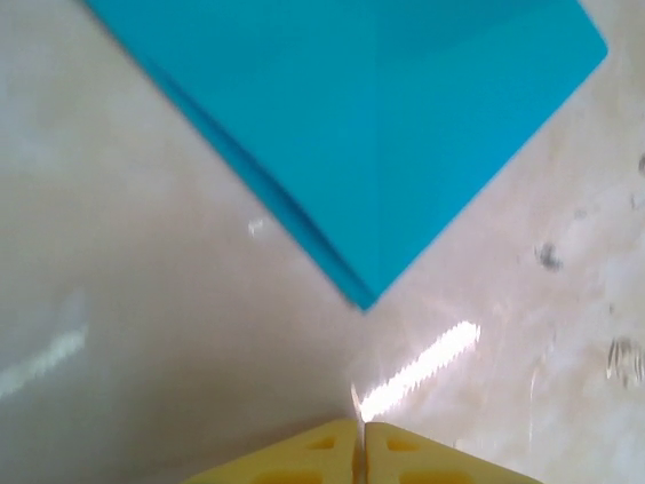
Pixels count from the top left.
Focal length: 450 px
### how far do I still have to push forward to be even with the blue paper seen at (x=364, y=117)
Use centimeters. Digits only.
3.1

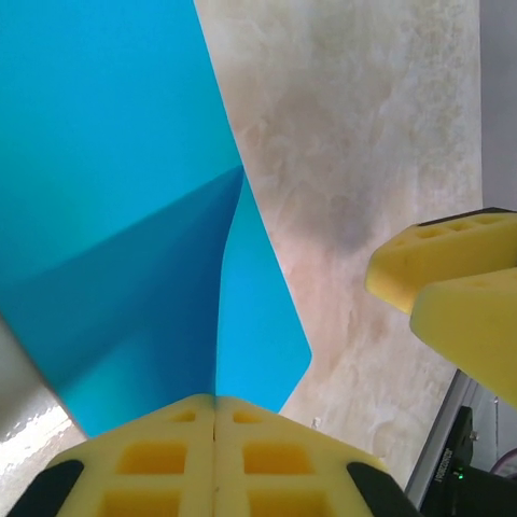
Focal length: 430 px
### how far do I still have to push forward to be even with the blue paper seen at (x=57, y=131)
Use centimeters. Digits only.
3.1

